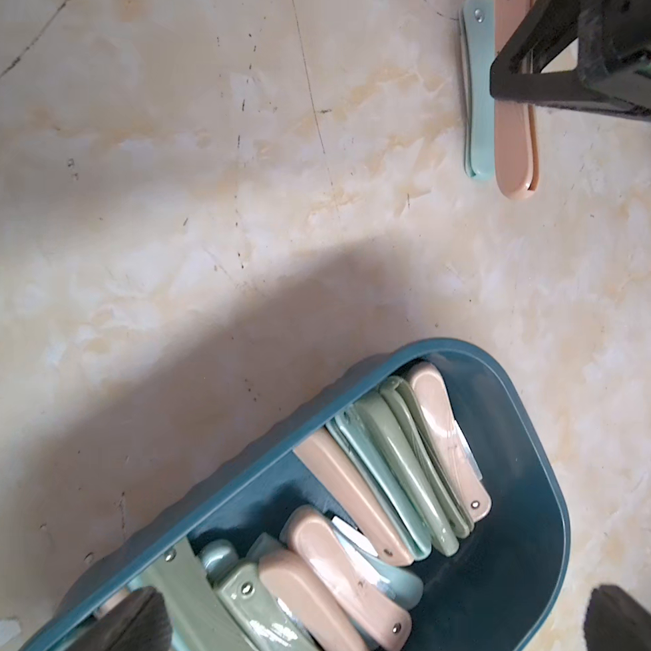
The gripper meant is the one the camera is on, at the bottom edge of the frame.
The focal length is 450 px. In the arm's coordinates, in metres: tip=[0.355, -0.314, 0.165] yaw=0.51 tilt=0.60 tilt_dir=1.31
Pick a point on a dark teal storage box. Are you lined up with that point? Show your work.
Dark teal storage box: pixel (492, 590)
Going straight down, the gripper lands at: (245, 459)
Offset right in the image ≈ 0.133 m
Offset up in the image ≈ -0.078 m
Image right, in the arm's axes = (cos(yaw), sin(yaw)) = (cos(0.51), sin(0.51)) = (0.873, 0.488)
Image up, in the arm's axes = (-sin(yaw), cos(yaw)) = (-0.488, 0.873)
Move = offset right × image right + offset up × image up = 0.133 × (0.873, 0.488) + (-0.078) × (-0.488, 0.873) = (0.154, -0.003) m
Goal = tip + move = (0.355, -0.314) + (0.154, -0.003) = (0.509, -0.317) m
Distance to move = √(0.154² + (-0.003)²) = 0.154 m
Lined up (within 0.02 m)? 0.154 ≥ 0.02, so no
